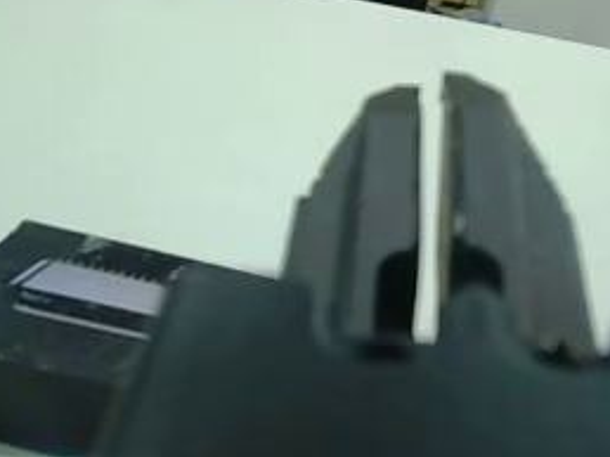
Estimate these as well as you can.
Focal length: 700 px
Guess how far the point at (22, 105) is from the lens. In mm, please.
That's 348mm.
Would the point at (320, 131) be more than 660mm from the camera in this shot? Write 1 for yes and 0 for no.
0
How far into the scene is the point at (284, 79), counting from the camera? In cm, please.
The camera is 44cm from the point at (284, 79).
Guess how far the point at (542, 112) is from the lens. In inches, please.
It's 19in away.
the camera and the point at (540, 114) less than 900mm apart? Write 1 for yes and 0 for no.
1
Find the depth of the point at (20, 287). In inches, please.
About 8in.
